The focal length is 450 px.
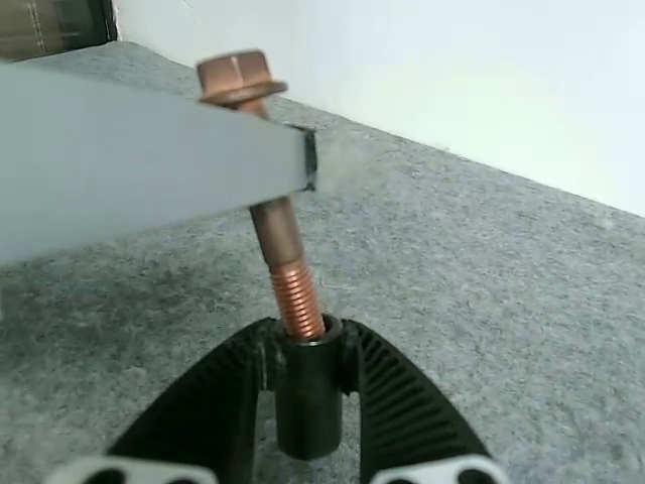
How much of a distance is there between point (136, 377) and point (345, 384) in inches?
5.74

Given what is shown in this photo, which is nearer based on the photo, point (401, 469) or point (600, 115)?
point (401, 469)

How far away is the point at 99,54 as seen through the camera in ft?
2.02

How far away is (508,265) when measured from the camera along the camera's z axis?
0.32 metres

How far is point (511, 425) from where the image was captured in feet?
0.72

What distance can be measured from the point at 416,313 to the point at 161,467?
0.705 ft

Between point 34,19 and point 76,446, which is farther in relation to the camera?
point 34,19

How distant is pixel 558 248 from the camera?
13.42 inches

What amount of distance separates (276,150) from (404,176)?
33.5cm

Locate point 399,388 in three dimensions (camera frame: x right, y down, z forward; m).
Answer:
(0.014, 0.032, 0.099)

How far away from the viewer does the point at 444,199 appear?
384mm

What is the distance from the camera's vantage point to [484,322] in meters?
0.27

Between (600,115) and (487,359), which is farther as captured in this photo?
(600,115)

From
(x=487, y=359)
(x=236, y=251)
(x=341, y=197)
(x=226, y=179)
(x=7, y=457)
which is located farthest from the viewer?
(x=341, y=197)

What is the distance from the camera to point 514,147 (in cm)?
42.0

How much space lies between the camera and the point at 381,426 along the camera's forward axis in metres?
0.09

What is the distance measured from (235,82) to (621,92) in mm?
369

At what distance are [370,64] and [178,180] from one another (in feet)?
1.43

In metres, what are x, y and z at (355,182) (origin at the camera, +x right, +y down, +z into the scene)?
(0.018, -0.053, 0.396)

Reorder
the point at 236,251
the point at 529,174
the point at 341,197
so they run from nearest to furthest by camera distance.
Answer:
the point at 236,251 → the point at 341,197 → the point at 529,174

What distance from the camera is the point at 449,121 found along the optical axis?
0.44 m

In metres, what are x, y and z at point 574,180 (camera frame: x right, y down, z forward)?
(0.214, -0.055, 0.405)

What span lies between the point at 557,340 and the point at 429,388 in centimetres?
20.2
